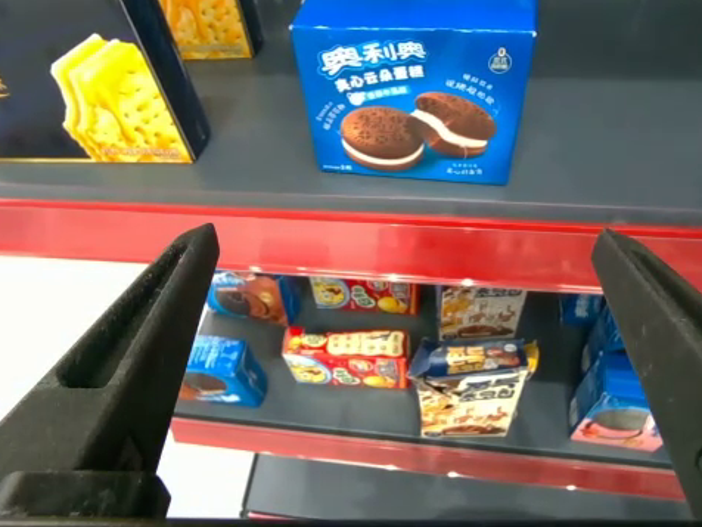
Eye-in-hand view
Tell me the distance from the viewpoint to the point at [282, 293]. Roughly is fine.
Around 65 centimeters.
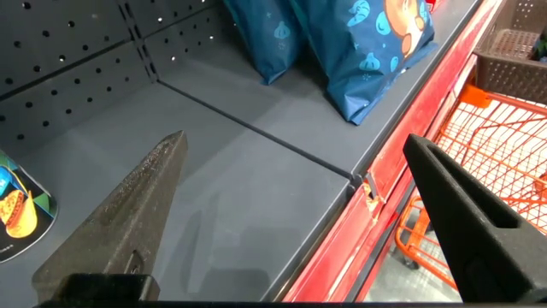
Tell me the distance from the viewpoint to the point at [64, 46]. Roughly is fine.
Around 33 centimeters.
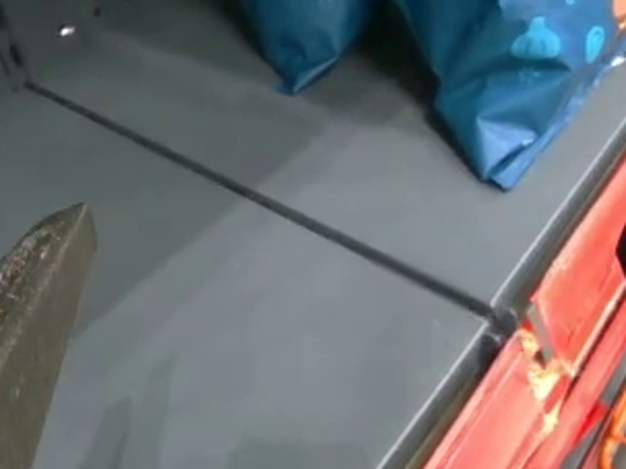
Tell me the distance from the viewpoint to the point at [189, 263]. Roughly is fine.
Around 29 centimeters.
